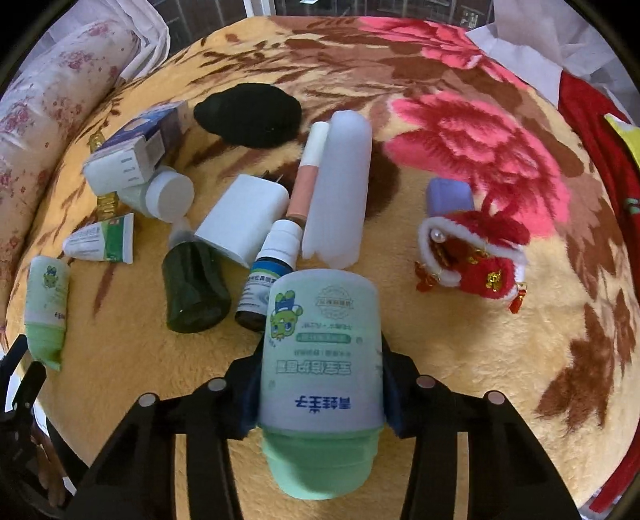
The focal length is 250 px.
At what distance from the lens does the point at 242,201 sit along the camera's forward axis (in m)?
0.138

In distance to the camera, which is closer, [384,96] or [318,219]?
[318,219]

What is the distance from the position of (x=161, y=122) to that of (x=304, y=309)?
0.177m

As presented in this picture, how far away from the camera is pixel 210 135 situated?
0.179 m

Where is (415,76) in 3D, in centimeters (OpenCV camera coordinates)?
(10.8, -23.3, 19.9)

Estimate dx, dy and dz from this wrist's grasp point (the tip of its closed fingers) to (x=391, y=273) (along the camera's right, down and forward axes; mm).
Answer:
(38, -39, 6)

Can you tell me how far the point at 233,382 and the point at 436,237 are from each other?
0.101 meters

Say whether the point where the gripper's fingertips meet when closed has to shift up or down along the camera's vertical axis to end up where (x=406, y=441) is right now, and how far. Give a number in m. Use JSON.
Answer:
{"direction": "down", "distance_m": 0.037}

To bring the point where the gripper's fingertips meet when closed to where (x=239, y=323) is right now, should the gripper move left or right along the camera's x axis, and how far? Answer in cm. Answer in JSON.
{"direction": "left", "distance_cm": 4.1}

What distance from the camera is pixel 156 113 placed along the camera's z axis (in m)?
0.138

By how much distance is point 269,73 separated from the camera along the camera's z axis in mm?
212

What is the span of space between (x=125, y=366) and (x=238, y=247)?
3.96 inches

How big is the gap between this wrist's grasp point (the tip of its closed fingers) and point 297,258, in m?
0.050

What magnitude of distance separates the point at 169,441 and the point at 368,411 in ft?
0.222

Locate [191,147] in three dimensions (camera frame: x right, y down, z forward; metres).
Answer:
(-0.118, -0.118, 0.177)

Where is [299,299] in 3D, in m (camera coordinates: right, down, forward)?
(-0.008, 0.008, 0.089)

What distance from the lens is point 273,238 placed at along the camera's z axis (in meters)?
0.131

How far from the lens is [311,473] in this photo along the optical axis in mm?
66

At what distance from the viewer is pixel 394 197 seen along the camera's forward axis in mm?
154

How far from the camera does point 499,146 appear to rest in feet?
0.530

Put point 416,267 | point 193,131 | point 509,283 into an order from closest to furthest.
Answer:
point 509,283, point 416,267, point 193,131

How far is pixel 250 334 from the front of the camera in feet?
0.392

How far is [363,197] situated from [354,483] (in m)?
0.140

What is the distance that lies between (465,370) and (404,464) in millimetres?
55

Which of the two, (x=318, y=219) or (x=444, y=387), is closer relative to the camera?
(x=444, y=387)

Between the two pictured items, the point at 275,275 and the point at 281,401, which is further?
the point at 275,275

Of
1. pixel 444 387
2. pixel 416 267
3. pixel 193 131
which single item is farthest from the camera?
pixel 193 131
